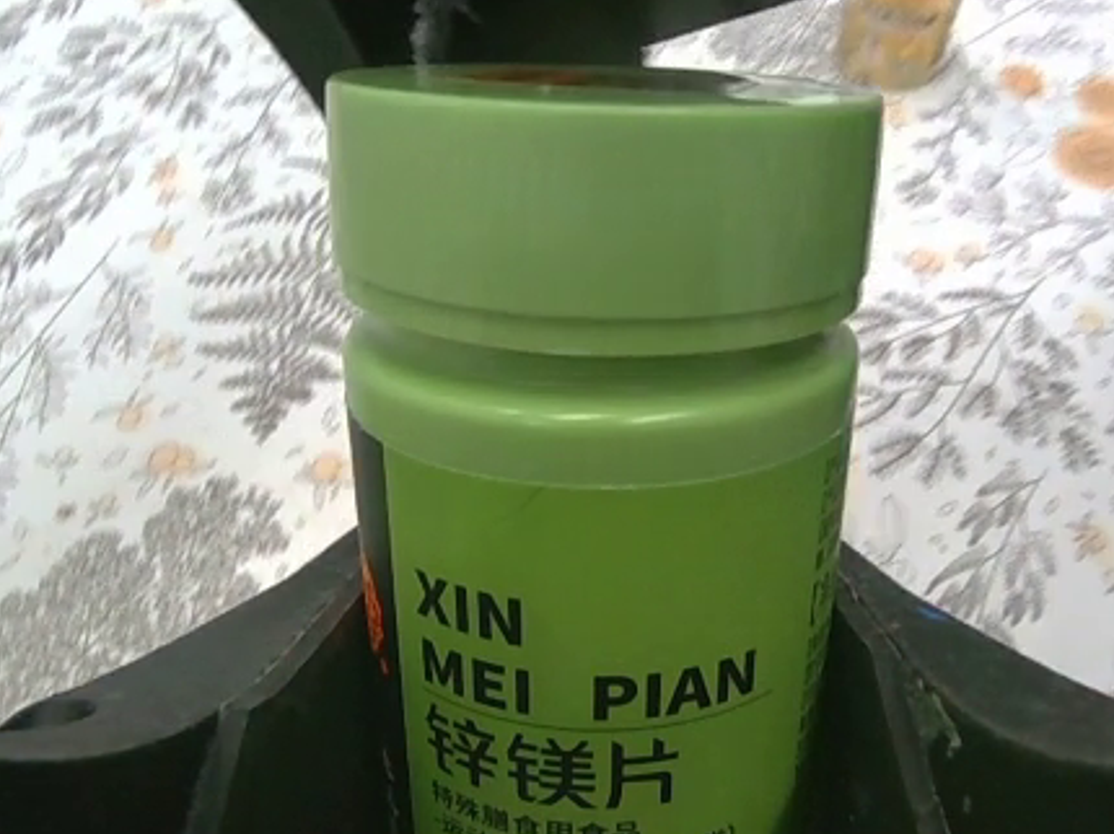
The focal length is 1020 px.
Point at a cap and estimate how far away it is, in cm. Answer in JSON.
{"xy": [607, 213], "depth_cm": 7.2}
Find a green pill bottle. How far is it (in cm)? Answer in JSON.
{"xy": [599, 265], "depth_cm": 7.3}
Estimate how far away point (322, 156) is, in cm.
44.9
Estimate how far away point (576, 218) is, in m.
0.07
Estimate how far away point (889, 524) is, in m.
0.35
